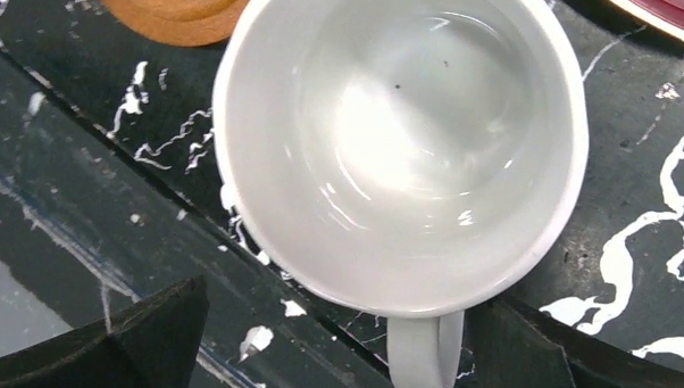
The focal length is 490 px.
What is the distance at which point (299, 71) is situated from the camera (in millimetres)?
133

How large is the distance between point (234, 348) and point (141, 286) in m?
0.063

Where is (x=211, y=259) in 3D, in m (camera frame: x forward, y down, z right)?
(0.254, 0.034, -0.067)

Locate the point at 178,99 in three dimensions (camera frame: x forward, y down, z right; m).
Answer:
(0.232, -0.043, -0.075)

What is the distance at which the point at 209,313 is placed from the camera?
0.263 m

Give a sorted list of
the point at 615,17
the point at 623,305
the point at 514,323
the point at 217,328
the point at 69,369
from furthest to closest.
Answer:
1. the point at 217,328
2. the point at 623,305
3. the point at 615,17
4. the point at 514,323
5. the point at 69,369

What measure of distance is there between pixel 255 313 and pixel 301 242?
0.139 meters

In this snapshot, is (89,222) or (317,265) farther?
(89,222)

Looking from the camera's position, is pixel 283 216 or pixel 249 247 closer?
pixel 283 216

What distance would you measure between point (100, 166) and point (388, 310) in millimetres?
201

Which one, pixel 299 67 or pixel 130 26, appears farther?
pixel 130 26

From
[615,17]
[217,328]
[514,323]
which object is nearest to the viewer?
[514,323]

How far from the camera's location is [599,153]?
179mm

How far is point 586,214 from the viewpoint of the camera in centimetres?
18.6

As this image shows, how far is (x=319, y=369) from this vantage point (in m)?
0.250

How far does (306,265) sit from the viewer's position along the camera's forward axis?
124 mm

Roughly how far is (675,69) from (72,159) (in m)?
0.275

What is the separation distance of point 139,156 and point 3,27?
9.2 centimetres

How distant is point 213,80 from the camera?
0.733 ft

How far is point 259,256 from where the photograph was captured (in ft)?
0.787

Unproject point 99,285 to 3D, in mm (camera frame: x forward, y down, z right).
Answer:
(282, 52, -138)

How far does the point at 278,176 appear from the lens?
13.2cm

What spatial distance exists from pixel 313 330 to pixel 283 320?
0.016 meters
